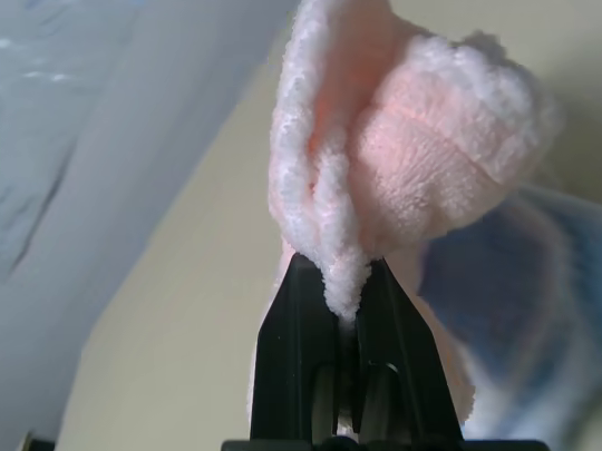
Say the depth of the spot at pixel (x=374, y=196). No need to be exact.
Around 104 millimeters.
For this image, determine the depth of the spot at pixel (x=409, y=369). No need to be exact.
Around 79 millimeters.
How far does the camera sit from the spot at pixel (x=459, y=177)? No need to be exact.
Around 104 millimeters.
